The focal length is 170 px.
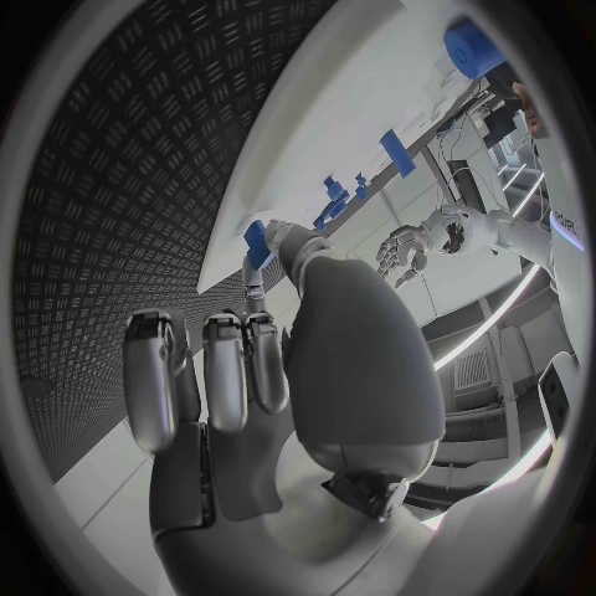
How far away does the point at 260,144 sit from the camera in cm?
6.6

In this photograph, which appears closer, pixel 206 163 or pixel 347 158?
pixel 206 163

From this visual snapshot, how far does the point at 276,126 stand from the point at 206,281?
5.24 inches

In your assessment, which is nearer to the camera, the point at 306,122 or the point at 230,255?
the point at 306,122

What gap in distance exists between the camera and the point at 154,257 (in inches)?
3.11

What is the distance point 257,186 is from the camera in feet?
0.273

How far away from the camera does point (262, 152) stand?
2.70 inches

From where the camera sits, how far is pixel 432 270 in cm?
122.8

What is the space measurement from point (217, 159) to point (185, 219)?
34 mm

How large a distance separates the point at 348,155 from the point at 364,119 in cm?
4.0

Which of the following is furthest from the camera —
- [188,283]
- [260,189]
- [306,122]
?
[188,283]

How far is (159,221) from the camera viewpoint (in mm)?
65

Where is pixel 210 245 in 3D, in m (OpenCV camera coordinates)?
(-0.062, -0.032, 0.114)

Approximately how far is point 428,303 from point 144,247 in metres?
1.820

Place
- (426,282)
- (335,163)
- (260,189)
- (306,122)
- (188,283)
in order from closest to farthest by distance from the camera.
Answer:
(306,122) → (260,189) → (335,163) → (188,283) → (426,282)

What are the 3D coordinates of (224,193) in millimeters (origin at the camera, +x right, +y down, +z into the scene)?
(-42, -51, 89)

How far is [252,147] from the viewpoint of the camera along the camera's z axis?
0.067 meters

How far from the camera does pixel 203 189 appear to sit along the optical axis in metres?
0.074

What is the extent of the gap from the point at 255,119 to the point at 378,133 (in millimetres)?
107

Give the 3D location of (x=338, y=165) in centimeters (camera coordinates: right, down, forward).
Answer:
(3.8, -9.0, 12.3)

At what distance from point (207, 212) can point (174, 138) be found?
0.051 meters

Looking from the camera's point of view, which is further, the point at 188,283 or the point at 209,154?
the point at 188,283

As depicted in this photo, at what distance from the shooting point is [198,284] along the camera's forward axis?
0.156 metres
